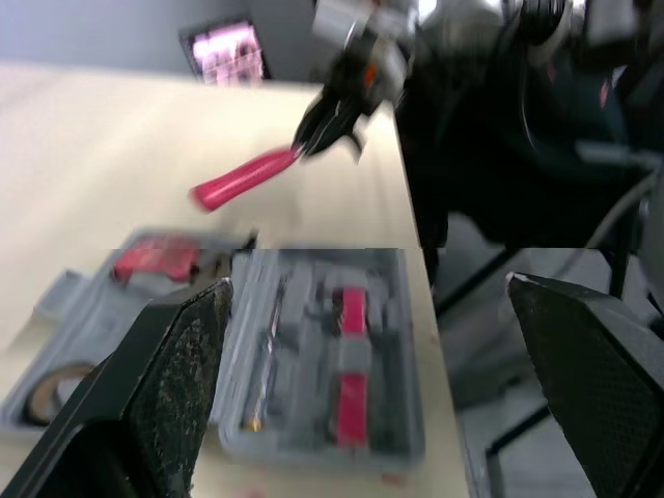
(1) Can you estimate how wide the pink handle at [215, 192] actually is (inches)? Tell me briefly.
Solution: Close to 0.7 inches.
